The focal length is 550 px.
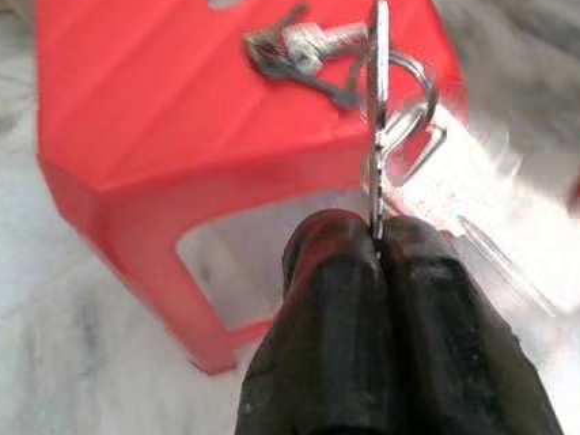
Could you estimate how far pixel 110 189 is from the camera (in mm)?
314

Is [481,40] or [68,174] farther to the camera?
[481,40]

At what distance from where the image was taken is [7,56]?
3.147 ft

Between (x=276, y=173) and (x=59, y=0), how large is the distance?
20.3cm

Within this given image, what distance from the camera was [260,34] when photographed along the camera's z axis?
33.3 cm

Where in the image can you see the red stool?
(177, 97)

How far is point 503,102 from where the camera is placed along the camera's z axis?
31.58 inches

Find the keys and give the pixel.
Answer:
(446, 185)

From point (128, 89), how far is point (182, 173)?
72 millimetres

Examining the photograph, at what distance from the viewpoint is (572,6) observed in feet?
2.767

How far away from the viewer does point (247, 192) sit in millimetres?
321

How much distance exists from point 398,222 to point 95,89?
11.83 inches

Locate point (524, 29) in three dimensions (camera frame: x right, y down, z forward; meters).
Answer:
(0.379, -0.305, 0.840)

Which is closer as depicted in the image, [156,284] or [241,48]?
[241,48]

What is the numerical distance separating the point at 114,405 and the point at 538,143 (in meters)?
0.689

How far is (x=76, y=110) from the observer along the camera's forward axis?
0.338m

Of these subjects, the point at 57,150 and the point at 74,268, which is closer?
the point at 57,150

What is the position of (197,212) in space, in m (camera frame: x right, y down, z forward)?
(-0.056, -0.003, 0.332)

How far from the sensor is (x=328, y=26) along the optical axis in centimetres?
33.7
